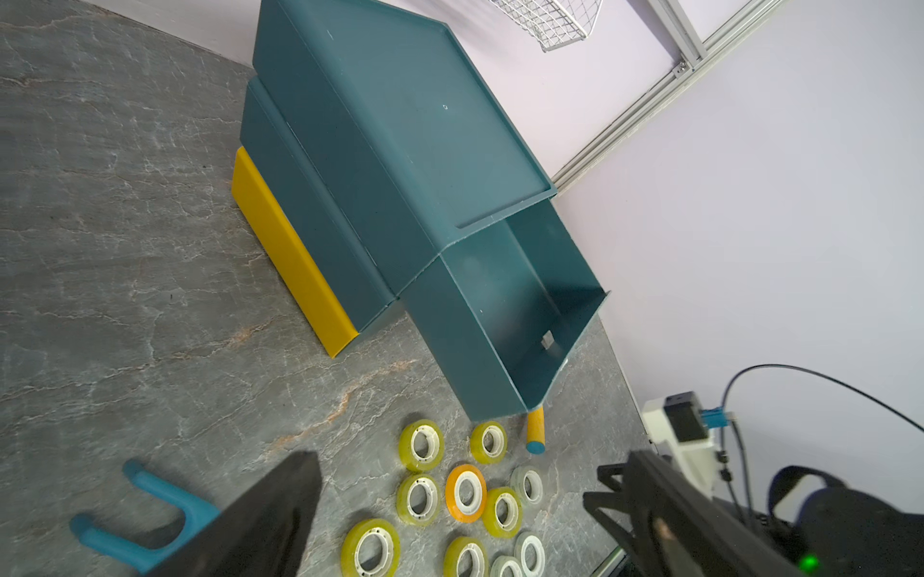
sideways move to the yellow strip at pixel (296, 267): 16.3cm to the left
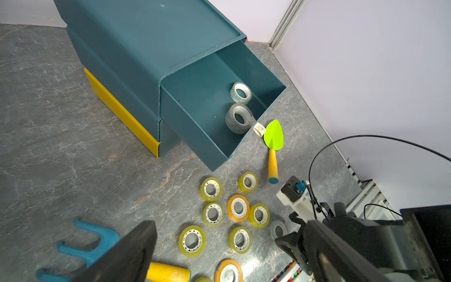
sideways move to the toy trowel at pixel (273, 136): 14.6cm to the right
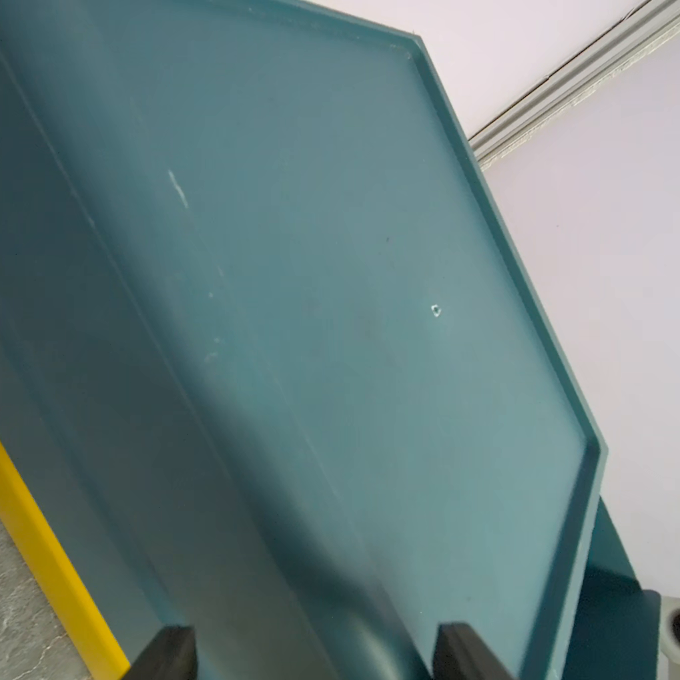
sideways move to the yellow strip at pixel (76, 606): 11.5cm to the left
